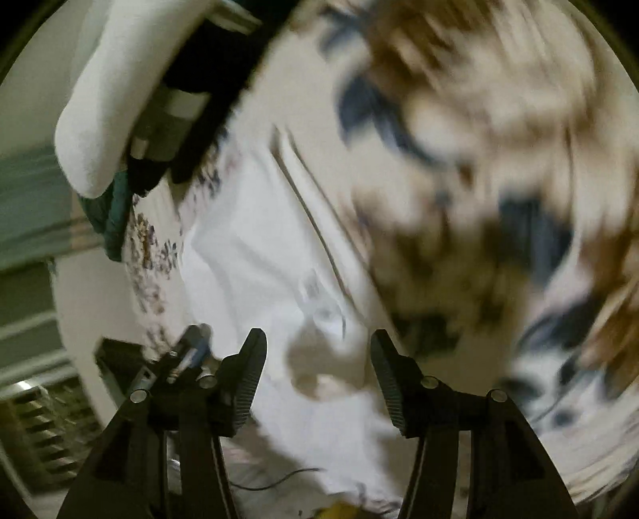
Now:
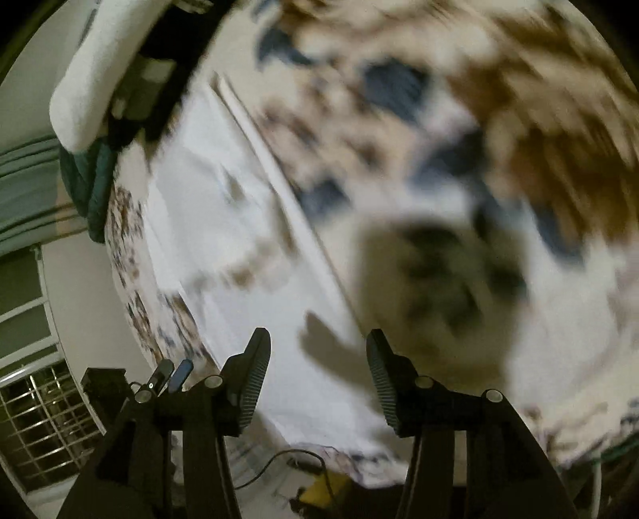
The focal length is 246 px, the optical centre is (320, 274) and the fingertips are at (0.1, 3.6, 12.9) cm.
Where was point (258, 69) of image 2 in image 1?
[342, 141]
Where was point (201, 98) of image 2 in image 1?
[253, 160]
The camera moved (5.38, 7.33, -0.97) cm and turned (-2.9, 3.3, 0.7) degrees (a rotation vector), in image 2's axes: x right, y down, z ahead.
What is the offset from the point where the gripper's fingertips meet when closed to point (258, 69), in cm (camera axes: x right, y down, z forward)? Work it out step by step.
Match in image 1: (342, 141)
Lens distortion: too large to triangulate
Depth by eye ~ 13.7 cm
Right of the camera ~ -4.9 cm
Down from the camera ~ -16.0 cm
Offset = (right, down, depth) - fingertips = (-4.9, -16.0, 13.7) - (0.1, 3.6, 12.9) = (-5.0, -19.6, 0.8) cm
Between the fingers? no
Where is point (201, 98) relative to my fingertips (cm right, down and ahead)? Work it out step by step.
Match in image 1: (253, 160)
Lens distortion: too large to triangulate
Depth by eye ~ 19.1 cm
Right of the camera ~ -12.9 cm
Down from the camera ~ -19.1 cm
Offset = (right, down, depth) - fingertips = (-12.9, -19.1, 19.1) - (0.1, 3.6, 12.9) = (-13.0, -22.7, 6.2) cm
Between the fingers? no
